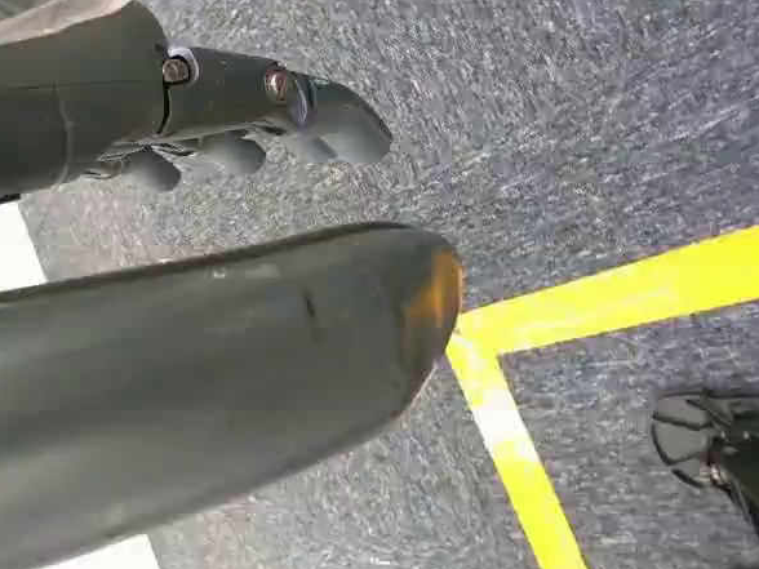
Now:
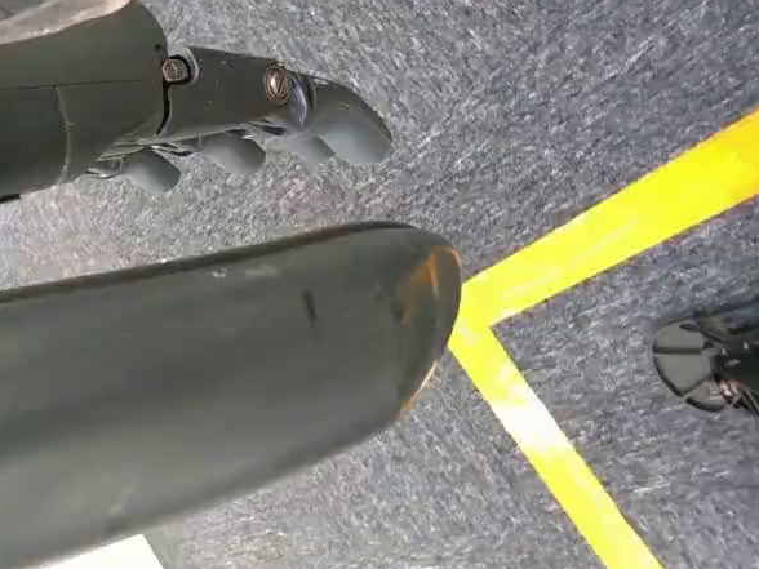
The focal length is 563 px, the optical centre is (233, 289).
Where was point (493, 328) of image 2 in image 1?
[500, 358]
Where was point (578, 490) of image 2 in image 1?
[546, 527]
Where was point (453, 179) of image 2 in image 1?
[494, 205]
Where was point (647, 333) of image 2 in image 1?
[651, 398]
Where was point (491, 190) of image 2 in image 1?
[529, 223]
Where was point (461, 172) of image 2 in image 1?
[503, 199]
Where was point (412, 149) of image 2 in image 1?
[459, 164]
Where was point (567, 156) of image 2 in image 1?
[615, 208]
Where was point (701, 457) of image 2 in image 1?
[674, 524]
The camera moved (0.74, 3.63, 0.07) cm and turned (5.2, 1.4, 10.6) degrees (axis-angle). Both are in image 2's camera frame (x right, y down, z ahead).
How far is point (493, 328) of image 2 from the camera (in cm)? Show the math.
Same point in image 1: (500, 358)
Lens distortion: small
Corrected for the turn = (500, 358) rotated by (-5.2, -1.4, -10.6) degrees = (499, 360)
Disparity in y = 360 - 328 = 32 px
Pixels from centre = 360 - 289 = 71 px
Depth = (focal length * move down - pixels from centre * move ahead) / disparity = (563 * 3.63 - 71 * 0.07) / 32 = (2043.69 - 4.97) / 32 = 2038.72 / 32 = 63.7 cm
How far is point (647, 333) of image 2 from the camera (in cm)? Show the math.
Same point in image 1: (651, 398)
Lens distortion: small
Corrected for the turn = (651, 398) rotated by (-5.2, -1.4, -10.6) degrees = (654, 371)
Disparity in y = 371 - 333 = 38 px
Pixels from centre = 371 - 289 = 82 px
Depth = (focal length * move down - pixels from centre * move ahead) / disparity = (563 * 3.63 - 82 * 0.07) / 38 = (2043.69 - 5.74) / 38 = 2037.95 / 38 = 53.6 cm
